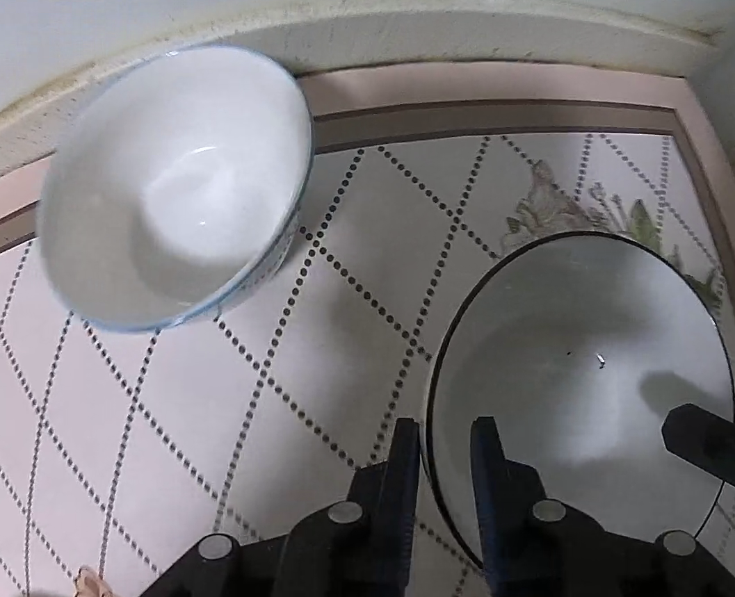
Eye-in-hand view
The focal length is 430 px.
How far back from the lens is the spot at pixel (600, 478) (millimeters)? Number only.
140

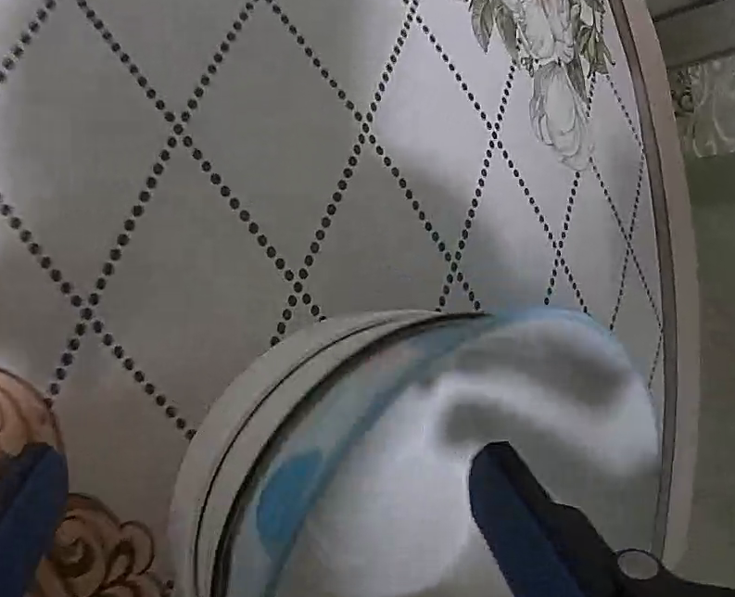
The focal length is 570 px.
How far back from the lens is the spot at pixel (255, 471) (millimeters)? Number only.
99

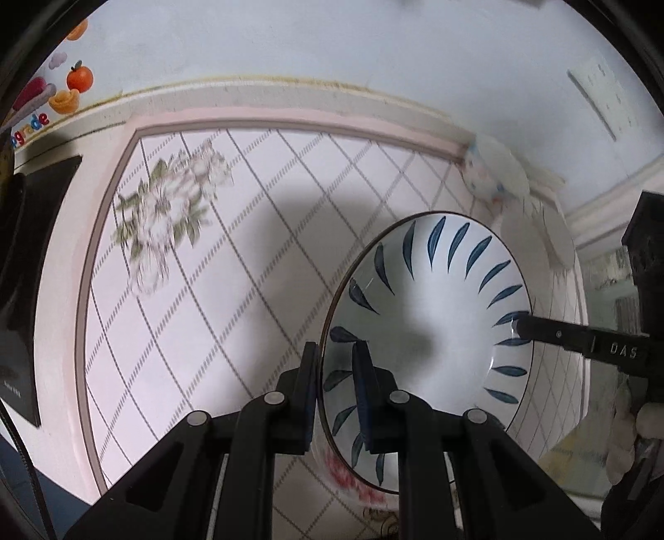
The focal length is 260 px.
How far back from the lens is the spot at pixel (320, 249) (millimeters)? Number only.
251

